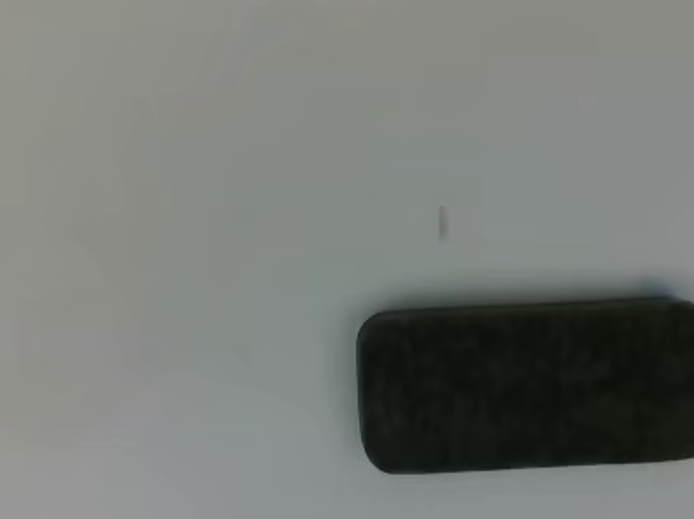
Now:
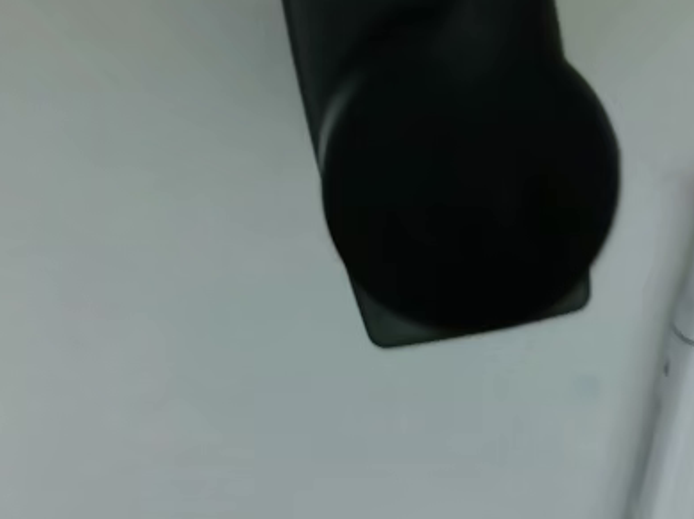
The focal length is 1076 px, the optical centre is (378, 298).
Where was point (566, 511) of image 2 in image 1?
out of view
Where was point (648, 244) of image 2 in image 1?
out of view
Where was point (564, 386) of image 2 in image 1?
out of view
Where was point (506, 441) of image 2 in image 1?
out of view
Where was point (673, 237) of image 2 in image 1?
out of view
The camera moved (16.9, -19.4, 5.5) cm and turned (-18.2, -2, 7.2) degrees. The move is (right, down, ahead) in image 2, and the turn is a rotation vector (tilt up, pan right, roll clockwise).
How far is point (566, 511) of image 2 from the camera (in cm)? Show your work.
Same point in image 1: out of view, so can't triangulate
Depth by eye ≈ 28.3 cm
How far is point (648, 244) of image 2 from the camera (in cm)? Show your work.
Same point in image 1: out of view, so can't triangulate
Depth by eye ≈ 23.8 cm
